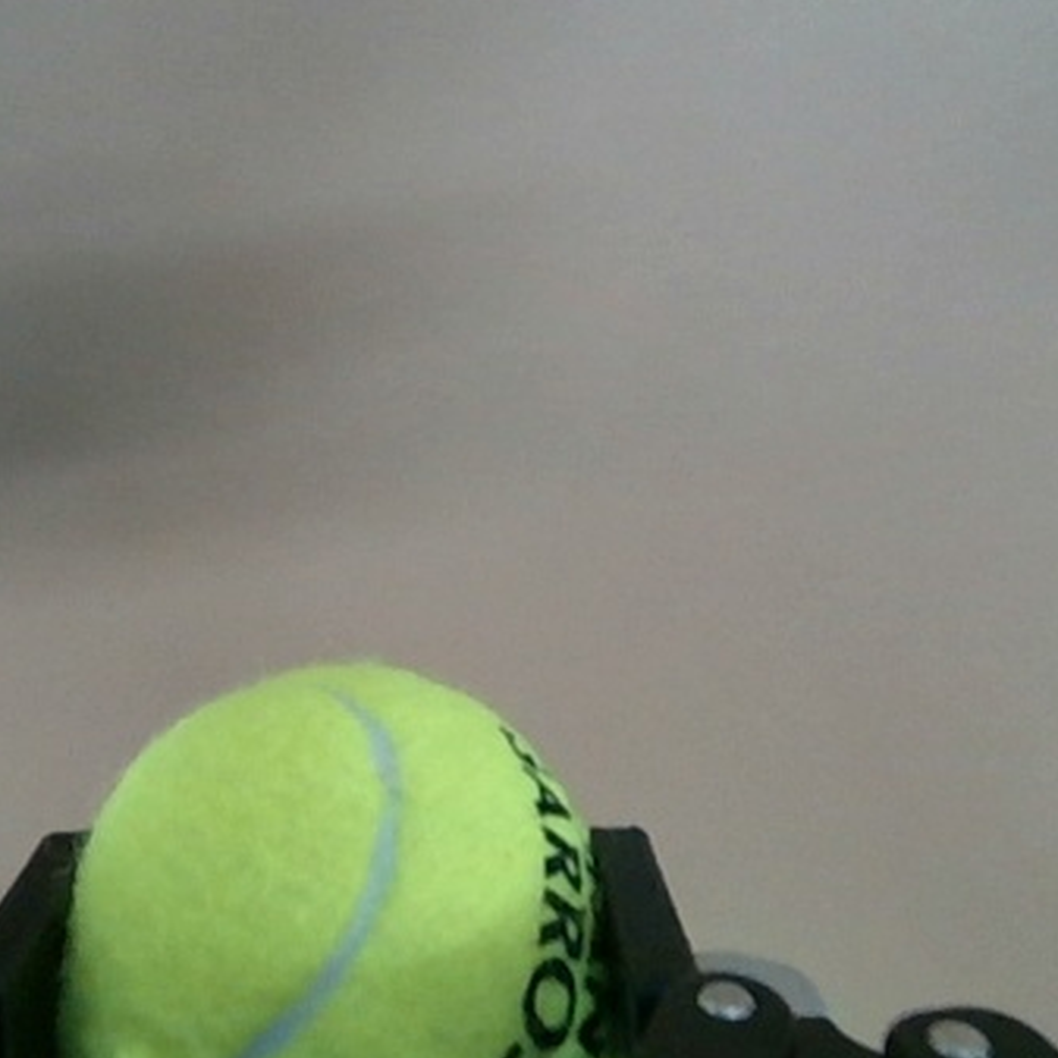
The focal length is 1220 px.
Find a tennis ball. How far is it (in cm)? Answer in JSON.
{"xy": [331, 981], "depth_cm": 11.1}
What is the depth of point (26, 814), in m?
0.532
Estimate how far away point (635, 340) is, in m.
0.418
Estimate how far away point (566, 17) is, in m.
0.366
